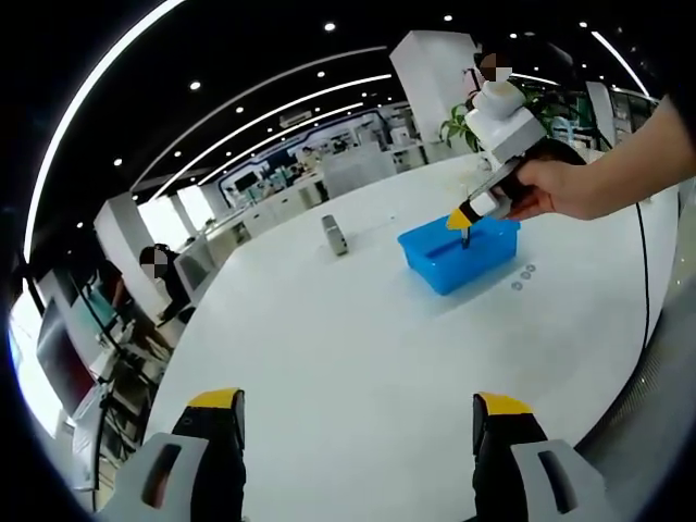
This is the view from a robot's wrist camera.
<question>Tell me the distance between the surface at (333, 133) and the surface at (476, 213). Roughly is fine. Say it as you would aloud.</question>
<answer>Two hundred eighteen inches.</answer>
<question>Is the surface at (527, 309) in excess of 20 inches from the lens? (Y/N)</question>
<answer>N.</answer>
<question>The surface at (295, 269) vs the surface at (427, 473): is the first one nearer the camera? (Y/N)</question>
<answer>N.</answer>
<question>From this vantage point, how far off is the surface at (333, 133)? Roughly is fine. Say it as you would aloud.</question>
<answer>One hundred seventy-eight inches.</answer>
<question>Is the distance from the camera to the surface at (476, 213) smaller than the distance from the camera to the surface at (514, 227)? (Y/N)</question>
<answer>Y.</answer>
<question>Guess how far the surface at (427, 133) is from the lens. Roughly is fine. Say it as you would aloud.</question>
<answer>One hundred seventeen inches.</answer>
